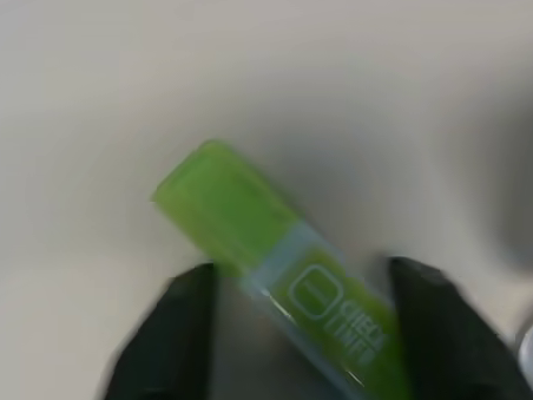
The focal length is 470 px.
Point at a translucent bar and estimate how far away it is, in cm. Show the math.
Pixel: (288, 297)
Opposite edges: (181, 162), (409, 393)
Size in the image = √((409 − 181)² + (393 − 162)²) = 325 px
Actual size ≈ 8.4 cm
Depth = focal length × actual size ÷ size in the image = 470 × 8.4 ÷ 325 = 12.1 cm
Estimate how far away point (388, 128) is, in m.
0.137
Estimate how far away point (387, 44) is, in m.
0.142
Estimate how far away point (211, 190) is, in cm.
12.6
